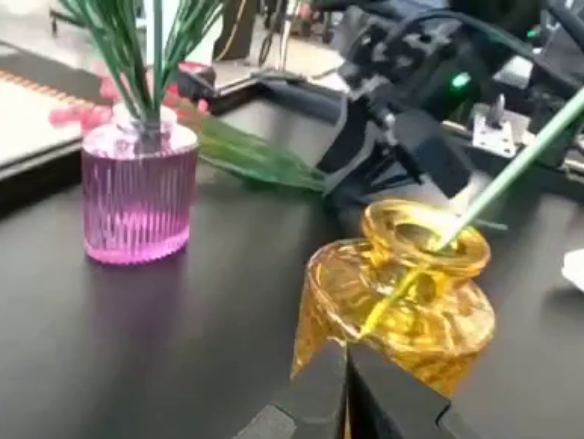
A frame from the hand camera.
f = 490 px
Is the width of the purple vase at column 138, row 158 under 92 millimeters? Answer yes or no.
yes
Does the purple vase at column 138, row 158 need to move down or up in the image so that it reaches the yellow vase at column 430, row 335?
down
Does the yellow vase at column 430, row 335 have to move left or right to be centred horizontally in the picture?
left
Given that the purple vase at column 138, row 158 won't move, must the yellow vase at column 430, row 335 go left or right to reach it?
left
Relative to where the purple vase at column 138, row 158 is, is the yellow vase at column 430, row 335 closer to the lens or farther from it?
closer
